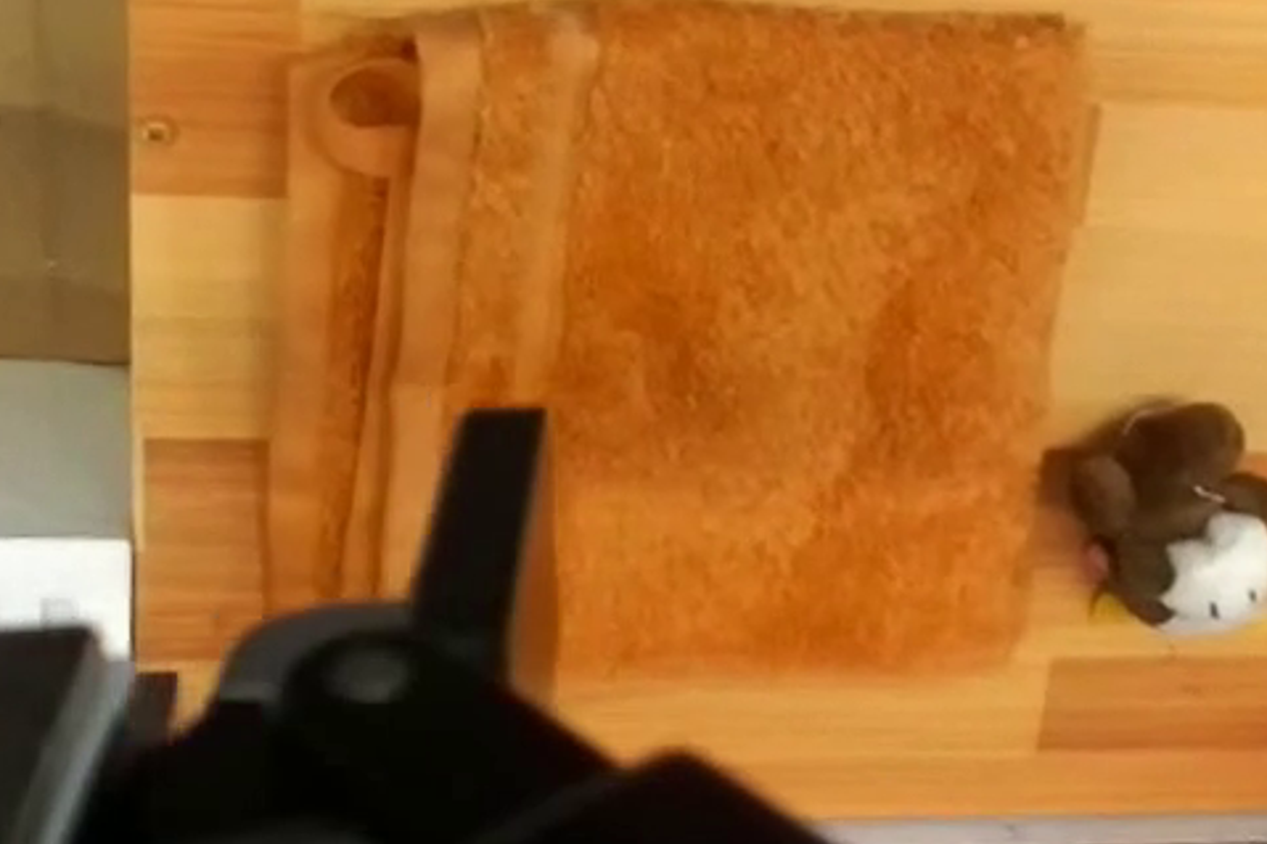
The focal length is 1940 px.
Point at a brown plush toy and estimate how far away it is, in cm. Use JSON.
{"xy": [1151, 474], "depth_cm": 48.0}
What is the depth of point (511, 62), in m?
0.424
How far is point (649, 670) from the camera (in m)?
0.483
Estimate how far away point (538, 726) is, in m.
0.108
